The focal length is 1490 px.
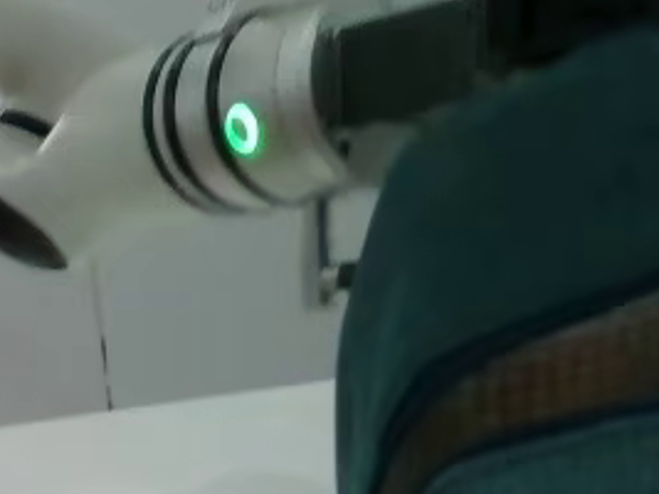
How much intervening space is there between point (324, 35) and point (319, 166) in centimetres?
3.7

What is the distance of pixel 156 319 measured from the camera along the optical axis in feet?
4.909

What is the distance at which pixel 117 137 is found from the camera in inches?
19.35

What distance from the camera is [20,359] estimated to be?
148.7 centimetres

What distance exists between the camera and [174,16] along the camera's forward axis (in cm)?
141.7

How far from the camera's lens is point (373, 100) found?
1.266 feet

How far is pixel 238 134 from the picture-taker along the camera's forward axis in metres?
0.436

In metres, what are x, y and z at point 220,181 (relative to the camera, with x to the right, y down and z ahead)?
(-0.033, -0.020, 0.456)

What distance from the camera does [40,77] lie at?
0.523 m

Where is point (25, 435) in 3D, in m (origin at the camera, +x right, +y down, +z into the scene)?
(-0.151, 0.094, 0.747)

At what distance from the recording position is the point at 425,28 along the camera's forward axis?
366 millimetres

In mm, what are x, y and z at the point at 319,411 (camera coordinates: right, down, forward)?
(-5, 83, 752)

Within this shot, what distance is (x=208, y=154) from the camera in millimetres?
451
